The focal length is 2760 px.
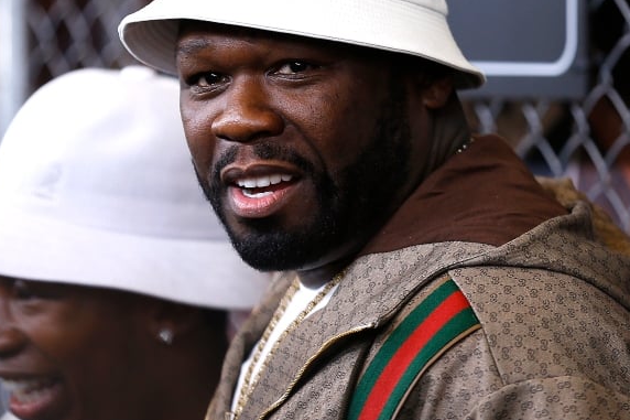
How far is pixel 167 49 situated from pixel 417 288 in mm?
1092

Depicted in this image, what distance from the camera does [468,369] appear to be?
3165mm

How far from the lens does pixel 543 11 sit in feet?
17.8

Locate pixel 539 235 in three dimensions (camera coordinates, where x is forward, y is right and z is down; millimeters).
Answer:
(3471, 282, 32)

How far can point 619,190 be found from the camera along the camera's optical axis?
5.63m

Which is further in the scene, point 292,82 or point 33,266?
point 33,266

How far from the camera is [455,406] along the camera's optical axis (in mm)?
3149

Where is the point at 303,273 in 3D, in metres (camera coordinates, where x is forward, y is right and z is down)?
(4.01, -0.02, 0.09)

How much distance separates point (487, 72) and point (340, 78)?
6.03 feet

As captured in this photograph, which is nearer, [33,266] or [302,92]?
[302,92]

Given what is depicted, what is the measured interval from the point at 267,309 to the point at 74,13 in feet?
8.49

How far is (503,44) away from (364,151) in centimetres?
183

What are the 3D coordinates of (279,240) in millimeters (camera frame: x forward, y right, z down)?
(3725, -48, 42)

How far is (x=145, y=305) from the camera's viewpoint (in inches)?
187

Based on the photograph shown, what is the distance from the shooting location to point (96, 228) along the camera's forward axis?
4731 mm

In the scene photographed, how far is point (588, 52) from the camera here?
5374 millimetres

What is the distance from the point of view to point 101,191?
475 cm

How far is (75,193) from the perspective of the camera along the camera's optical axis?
476cm

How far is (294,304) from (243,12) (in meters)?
0.73

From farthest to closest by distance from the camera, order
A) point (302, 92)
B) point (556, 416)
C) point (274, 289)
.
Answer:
1. point (274, 289)
2. point (302, 92)
3. point (556, 416)

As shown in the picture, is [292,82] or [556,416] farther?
[292,82]

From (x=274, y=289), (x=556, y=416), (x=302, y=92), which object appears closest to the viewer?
(x=556, y=416)

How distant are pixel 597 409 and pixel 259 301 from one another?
1.46m
